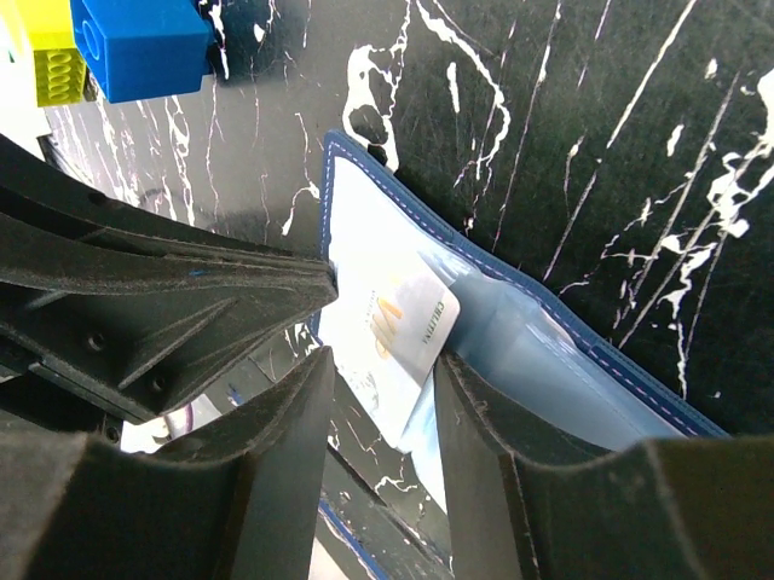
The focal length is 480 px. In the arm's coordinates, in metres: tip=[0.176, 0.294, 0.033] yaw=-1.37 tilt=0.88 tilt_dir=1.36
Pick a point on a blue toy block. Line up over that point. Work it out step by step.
Blue toy block: pixel (139, 42)
Going straight down, the gripper lands at: (400, 347)
Gap right in the image ≈ -0.114 m
Gap up in the image ≈ 0.085 m
Image right, in the arm's axes = (cos(yaw), sin(yaw)) = (cos(-1.37), sin(-1.37)) = (0.199, -0.980)
Image up, in the arm's axes = (-sin(yaw), cos(yaw)) = (0.980, 0.199)
Move = gap right × image right + gap up × image up = -0.114 × (0.199, -0.980) + 0.085 × (0.980, 0.199) = (0.061, 0.129) m
Target = tip + move = (0.176, 0.294) + (0.061, 0.129) = (0.237, 0.423) m
Length of the move = √(0.061² + 0.129²) = 0.143 m
Lined up before moving (within 0.02 m)? 0.143 ≥ 0.02, so no
